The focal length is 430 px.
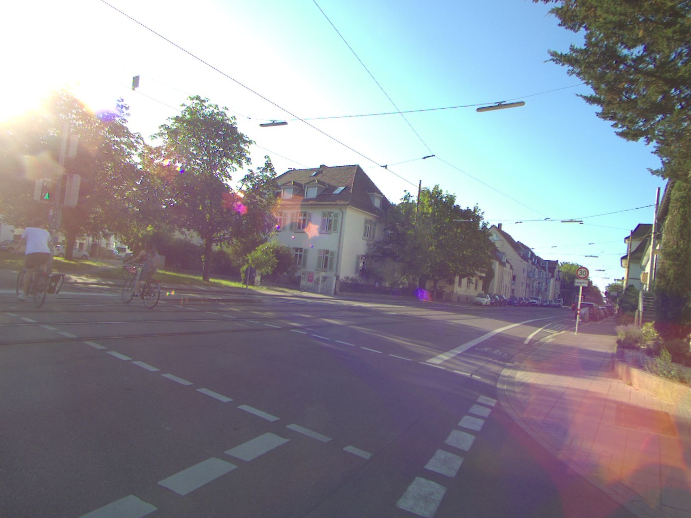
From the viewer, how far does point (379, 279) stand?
127 ft

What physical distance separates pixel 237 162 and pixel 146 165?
5494 millimetres

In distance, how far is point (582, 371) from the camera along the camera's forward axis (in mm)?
9031

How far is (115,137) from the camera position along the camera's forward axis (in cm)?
2041

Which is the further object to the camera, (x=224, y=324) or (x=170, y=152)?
(x=170, y=152)

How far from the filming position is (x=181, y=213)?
24.5 meters

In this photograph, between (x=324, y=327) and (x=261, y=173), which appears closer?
(x=324, y=327)

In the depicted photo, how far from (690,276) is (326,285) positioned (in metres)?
23.9

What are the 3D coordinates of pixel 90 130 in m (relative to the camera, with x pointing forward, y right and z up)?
(22.16, -13.11, 6.37)

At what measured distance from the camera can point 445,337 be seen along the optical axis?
13.1 metres

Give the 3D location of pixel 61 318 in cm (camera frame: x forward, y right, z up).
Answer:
(819, -546, -111)

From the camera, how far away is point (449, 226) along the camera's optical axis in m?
47.1

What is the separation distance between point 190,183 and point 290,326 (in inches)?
635

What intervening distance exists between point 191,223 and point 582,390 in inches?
929

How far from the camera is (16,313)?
846 cm

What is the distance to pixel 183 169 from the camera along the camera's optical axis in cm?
2536

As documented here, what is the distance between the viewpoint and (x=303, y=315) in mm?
14266

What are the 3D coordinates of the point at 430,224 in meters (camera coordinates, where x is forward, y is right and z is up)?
(46.58, 9.26, 3.65)

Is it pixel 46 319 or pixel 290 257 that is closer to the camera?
pixel 46 319

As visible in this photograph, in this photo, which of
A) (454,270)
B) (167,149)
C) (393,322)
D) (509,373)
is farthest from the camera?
(454,270)

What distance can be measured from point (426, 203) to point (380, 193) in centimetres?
699

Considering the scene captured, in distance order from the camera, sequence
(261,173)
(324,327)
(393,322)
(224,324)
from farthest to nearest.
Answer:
(261,173), (393,322), (324,327), (224,324)

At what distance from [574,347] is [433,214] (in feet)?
110
